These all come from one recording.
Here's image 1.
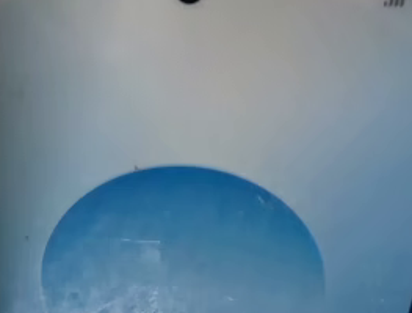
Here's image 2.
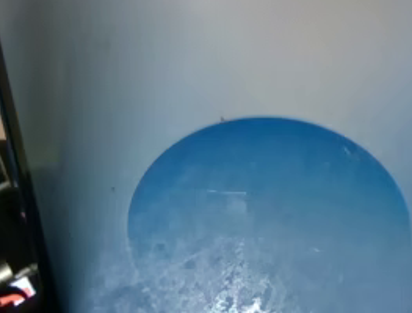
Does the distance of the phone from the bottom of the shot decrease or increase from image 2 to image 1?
decrease
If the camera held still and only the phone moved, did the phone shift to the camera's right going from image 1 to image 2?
yes
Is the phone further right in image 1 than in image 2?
no
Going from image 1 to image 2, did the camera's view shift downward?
yes
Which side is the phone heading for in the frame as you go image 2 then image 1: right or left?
left
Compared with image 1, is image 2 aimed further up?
no
